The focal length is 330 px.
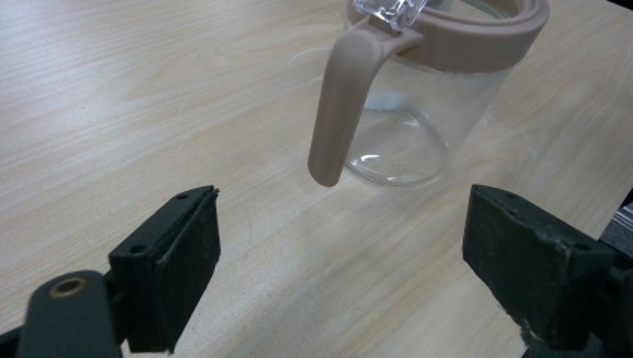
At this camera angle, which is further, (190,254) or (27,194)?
(27,194)

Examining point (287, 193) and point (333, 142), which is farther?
point (287, 193)

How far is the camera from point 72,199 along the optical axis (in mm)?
160

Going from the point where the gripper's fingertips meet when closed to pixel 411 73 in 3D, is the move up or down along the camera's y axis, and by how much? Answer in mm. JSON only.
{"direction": "up", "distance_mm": 51}

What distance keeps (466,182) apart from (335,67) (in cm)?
12.4

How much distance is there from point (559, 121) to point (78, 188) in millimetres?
314

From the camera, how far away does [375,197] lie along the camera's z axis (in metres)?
0.18

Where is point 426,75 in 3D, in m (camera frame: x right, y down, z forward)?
(0.044, -0.042, 0.131)

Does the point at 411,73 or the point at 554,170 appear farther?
the point at 554,170

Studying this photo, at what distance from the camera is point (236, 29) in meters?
0.27

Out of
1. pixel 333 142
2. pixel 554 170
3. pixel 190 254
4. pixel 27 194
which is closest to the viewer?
pixel 190 254

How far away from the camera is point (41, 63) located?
21.8 cm

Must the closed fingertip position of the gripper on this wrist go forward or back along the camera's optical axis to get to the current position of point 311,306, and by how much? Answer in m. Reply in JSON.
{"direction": "forward", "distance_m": 0.028}

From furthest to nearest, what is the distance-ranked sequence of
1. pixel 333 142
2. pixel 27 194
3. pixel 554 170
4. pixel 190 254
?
pixel 554 170 > pixel 27 194 > pixel 333 142 > pixel 190 254

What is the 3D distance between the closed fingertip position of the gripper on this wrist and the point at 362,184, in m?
0.07

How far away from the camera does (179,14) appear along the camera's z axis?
27.3cm

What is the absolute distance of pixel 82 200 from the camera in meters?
0.16

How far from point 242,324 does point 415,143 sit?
0.12 meters

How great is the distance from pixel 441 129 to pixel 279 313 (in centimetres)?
11.3

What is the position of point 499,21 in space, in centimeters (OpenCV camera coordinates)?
(6.5, -5.6, 11.4)

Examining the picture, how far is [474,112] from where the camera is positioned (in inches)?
6.16

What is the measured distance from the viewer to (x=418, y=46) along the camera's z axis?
0.383ft

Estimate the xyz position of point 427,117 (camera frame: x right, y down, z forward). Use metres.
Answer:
(0.051, -0.029, 0.149)

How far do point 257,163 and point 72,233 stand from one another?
94mm

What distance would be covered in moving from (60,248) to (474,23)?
19.3 centimetres

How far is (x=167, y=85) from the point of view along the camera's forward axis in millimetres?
217

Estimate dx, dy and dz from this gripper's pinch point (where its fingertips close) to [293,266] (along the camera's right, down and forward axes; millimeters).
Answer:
(-21, 33, 38)
